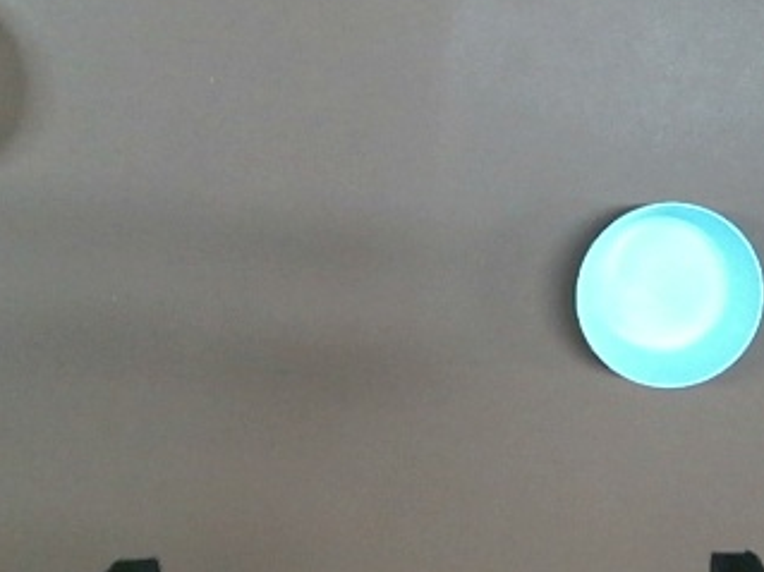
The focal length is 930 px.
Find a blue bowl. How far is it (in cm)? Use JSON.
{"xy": [671, 278], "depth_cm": 62.4}
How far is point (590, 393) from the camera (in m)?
0.640
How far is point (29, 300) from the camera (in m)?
0.639
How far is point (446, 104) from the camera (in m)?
0.619
